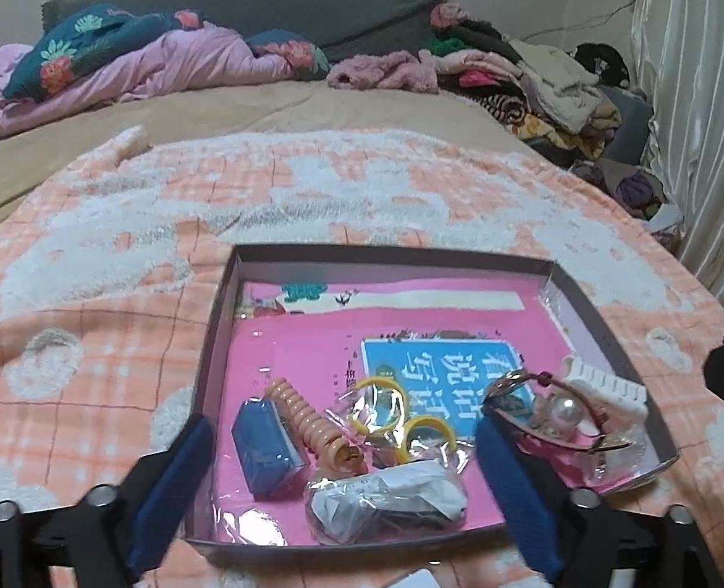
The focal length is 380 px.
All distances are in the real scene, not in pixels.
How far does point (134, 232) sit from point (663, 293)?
26.34 inches

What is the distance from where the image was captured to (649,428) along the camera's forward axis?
0.209 meters

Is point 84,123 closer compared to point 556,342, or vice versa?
point 556,342

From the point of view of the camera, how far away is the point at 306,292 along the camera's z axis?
1.024 feet

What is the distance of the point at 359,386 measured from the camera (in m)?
0.225

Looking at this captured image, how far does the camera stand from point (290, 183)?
19.12 inches

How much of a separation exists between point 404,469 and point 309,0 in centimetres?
205.0

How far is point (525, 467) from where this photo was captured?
80mm

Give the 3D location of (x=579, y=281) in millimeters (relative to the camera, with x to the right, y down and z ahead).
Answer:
(253, -18, 392)

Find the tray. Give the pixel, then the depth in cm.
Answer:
[213,355], 21.8 cm

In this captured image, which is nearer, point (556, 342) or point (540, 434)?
point (540, 434)

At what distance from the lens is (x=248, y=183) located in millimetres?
475

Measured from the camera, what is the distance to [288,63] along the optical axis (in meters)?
1.223

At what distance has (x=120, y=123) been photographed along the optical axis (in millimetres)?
787

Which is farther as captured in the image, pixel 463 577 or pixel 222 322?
pixel 222 322

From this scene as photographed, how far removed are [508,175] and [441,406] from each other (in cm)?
54.8

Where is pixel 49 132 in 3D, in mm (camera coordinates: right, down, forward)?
(-948, -528, 799)

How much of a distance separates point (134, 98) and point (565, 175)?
4.404 feet
